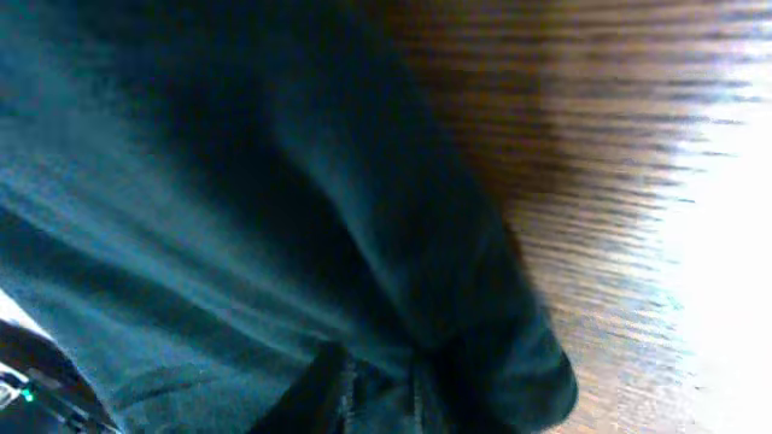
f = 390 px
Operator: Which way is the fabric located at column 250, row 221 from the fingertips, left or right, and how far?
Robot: left 2.8cm
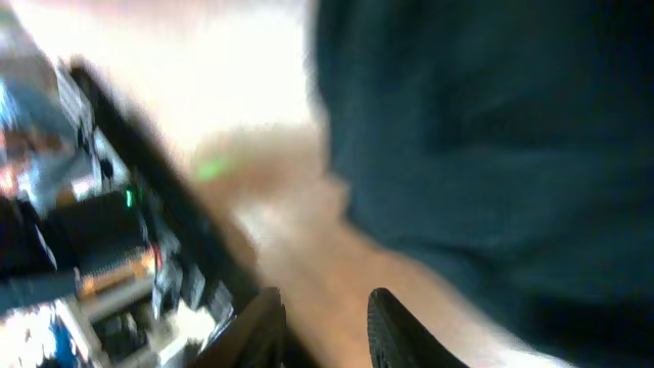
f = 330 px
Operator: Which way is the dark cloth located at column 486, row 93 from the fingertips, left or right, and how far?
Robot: right 5.4cm
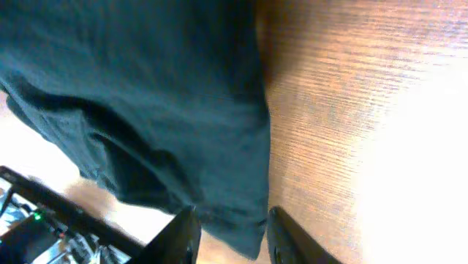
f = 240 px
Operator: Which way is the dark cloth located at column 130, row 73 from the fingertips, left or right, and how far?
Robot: left 5.4cm
